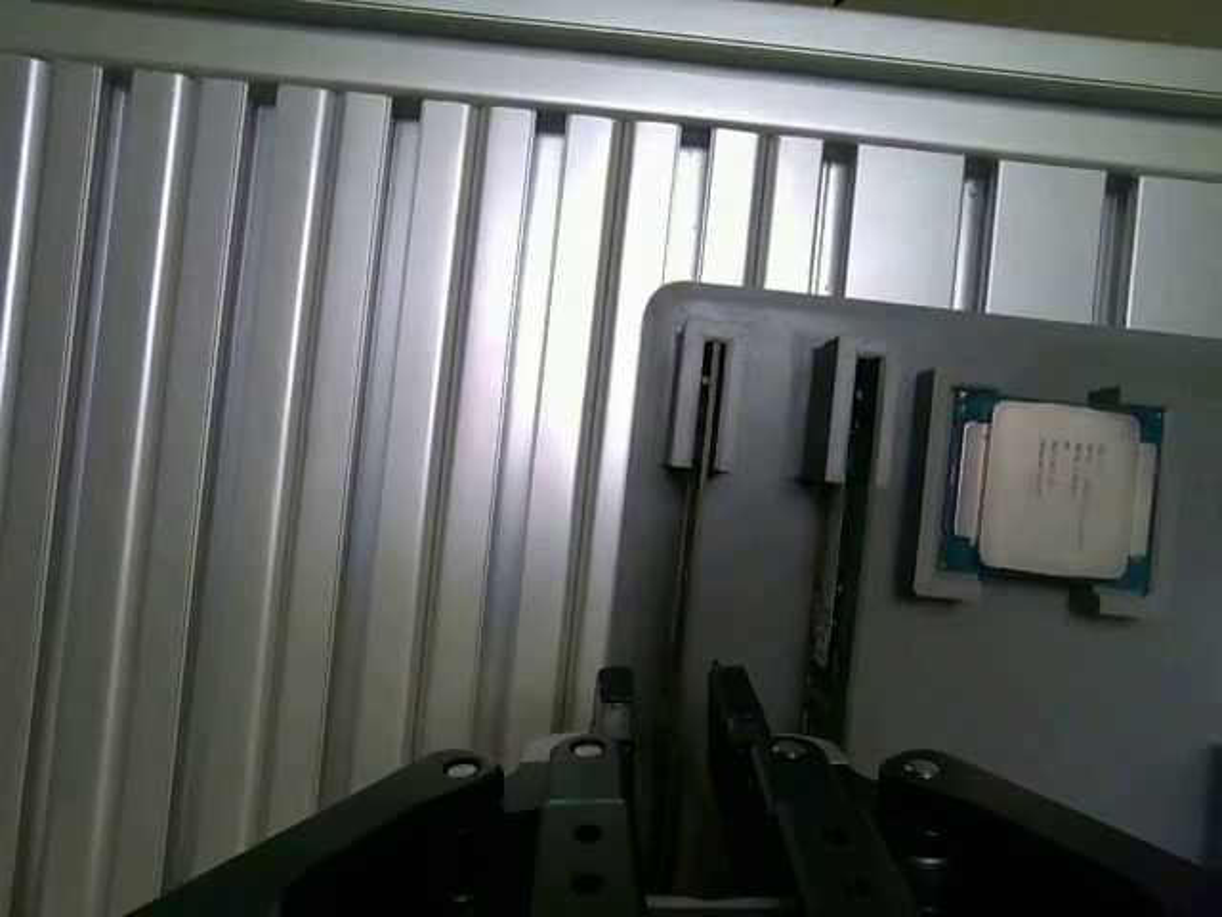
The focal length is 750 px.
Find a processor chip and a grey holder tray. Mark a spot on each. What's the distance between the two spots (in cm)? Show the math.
Processor chip: pixel (1056, 488), depth ≈ 18.4 cm
Grey holder tray: pixel (936, 707), depth ≈ 19.6 cm
Difference in the image plane ≈ 6.3 cm
Depth difference = 19.6 − 18.4 = 1.2 cm
Distance = √(difference in the image plane² + depth difference²) = √(6.3² + 1.2²) = 6.4 cm
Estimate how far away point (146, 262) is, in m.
0.207
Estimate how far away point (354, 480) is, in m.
0.207
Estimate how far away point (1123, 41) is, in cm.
20.8
